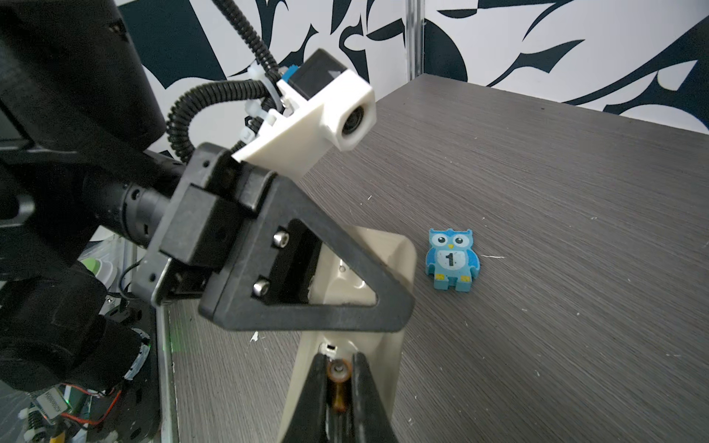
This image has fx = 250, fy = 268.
What's the distance from my viewpoint to the surface at (245, 243)? Measure in inches. Answer in a sentence.
=> It's 4.2 inches away.
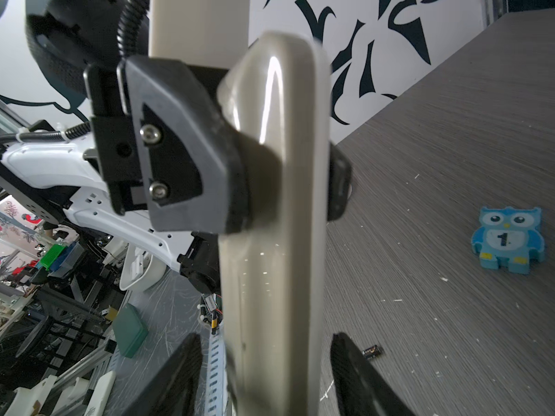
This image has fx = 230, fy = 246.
What's the distance from my viewpoint to the surface at (514, 368)? Measure in inches. Answer in a sentence.
=> It's 8.5 inches away.
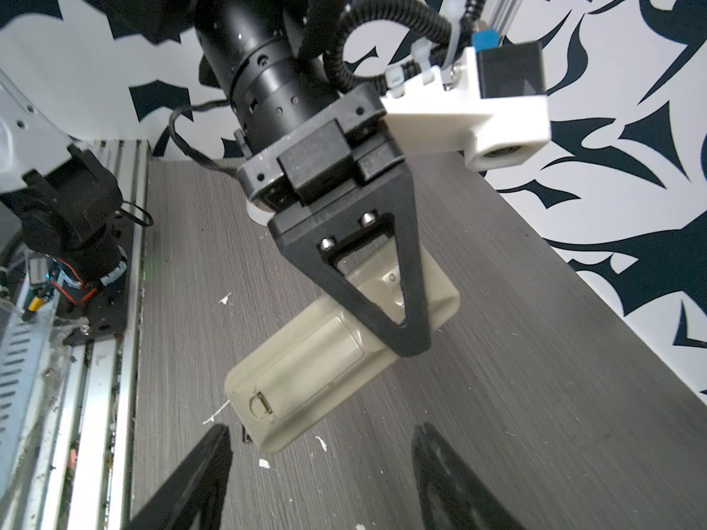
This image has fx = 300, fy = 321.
What's the distance from my viewpoint to the surface at (227, 270)? Measure in inches. Answer in a sentence.
=> It's 16.3 inches away.
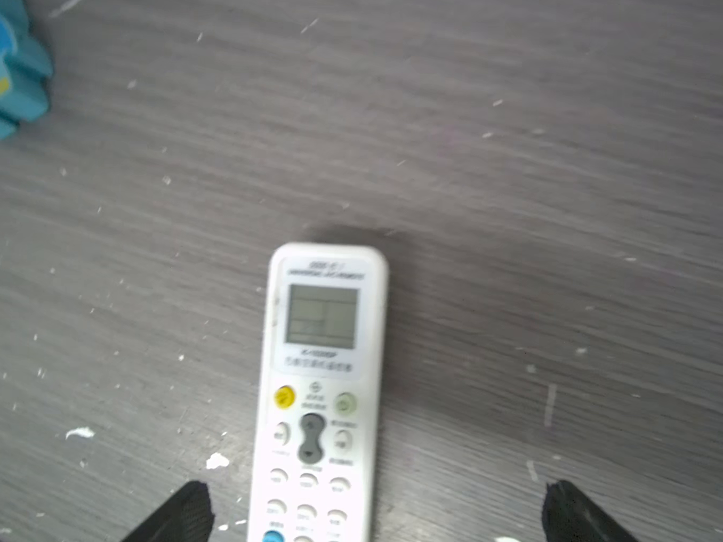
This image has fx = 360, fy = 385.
What's the distance from my viewpoint to the surface at (188, 459)? Measure in inches. Answer in a sentence.
=> It's 6.8 inches away.
